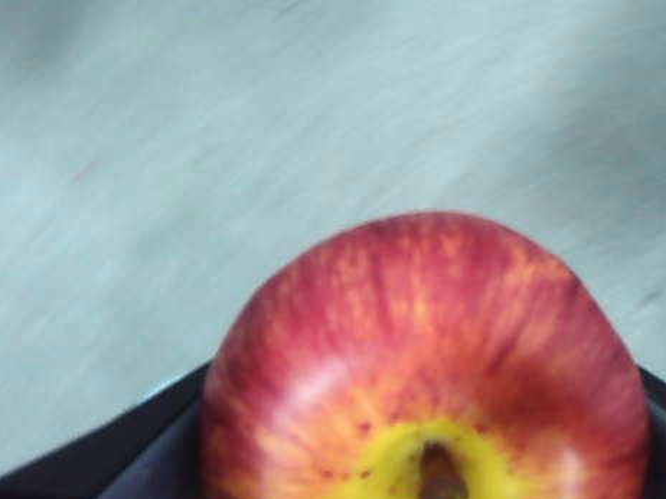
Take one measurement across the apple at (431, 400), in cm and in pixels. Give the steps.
Actual span ≈ 6.5 cm
Edges: (203, 400), (645, 400)
Apparent span = 645 − 203 = 442 px
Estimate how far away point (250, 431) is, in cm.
8.6
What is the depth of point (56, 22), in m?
0.268
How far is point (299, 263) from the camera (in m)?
0.096
